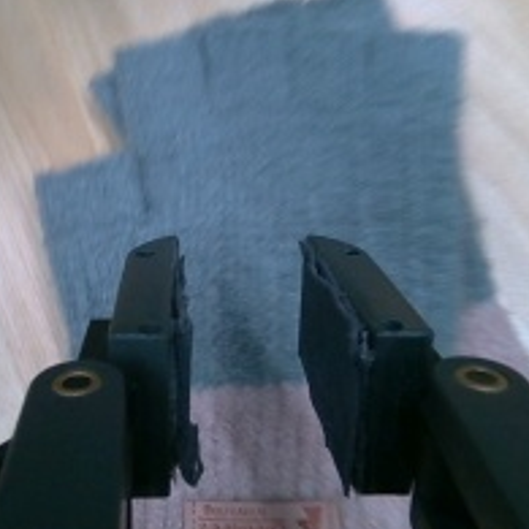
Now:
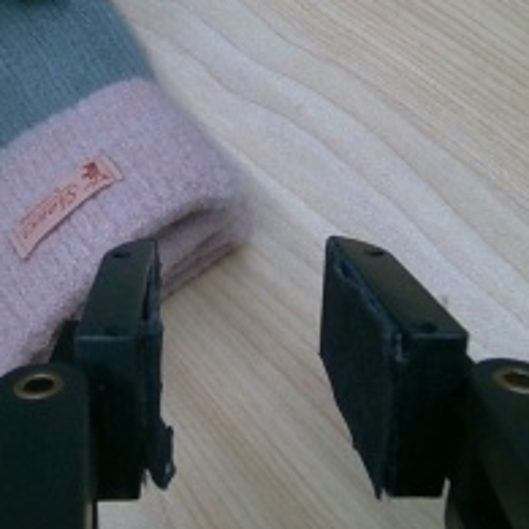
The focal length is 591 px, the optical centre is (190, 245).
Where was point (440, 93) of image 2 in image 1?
out of view
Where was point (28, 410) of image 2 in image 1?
on the gripper
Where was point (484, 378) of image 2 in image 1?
on the gripper
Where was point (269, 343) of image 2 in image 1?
out of view
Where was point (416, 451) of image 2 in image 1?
on the gripper
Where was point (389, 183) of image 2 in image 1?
out of view
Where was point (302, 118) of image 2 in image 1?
out of view
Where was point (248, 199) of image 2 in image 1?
out of view
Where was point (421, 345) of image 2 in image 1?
on the gripper
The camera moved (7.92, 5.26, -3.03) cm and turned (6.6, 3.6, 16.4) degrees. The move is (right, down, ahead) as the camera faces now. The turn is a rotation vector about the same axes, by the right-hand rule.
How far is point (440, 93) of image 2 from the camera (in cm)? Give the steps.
Same point in image 1: out of view, so can't triangulate
Depth by eye: about 19.0 cm
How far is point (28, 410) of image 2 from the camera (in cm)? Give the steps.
Same point in image 1: it moves with the camera, so can't triangulate
Depth by eye: about 6.5 cm
